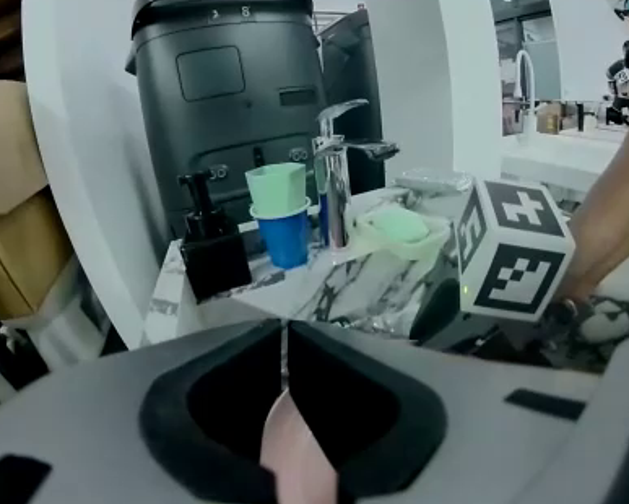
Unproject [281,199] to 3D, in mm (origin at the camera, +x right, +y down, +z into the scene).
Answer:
(-34, -56, 252)

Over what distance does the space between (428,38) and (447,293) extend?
485 millimetres

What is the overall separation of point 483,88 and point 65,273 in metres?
1.133

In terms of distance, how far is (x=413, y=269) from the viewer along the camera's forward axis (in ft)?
1.188

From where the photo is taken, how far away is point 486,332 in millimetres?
192

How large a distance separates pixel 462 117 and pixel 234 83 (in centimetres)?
52.7

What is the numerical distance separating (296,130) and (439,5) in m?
0.448

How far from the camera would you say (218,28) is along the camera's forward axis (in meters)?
0.409

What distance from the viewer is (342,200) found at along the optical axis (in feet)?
0.994

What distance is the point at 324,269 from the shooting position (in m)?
0.300

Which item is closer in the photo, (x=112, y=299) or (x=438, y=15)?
(x=438, y=15)

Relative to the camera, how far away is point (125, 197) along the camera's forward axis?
0.605 metres

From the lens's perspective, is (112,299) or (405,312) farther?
(112,299)

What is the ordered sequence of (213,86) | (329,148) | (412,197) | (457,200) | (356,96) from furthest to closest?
(356,96)
(213,86)
(412,197)
(457,200)
(329,148)

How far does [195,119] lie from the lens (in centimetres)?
49.1

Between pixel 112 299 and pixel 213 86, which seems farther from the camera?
pixel 112 299

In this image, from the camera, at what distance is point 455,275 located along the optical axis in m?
0.249

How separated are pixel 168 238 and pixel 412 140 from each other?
1.005 metres

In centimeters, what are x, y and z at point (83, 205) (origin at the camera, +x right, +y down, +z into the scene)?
(-51.8, -8.3, 40.7)

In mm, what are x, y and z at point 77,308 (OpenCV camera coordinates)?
(-828, 243, 652)

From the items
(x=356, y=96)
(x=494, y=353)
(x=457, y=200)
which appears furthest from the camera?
(x=356, y=96)

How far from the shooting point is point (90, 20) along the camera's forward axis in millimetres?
322

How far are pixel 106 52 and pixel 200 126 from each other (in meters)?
0.504
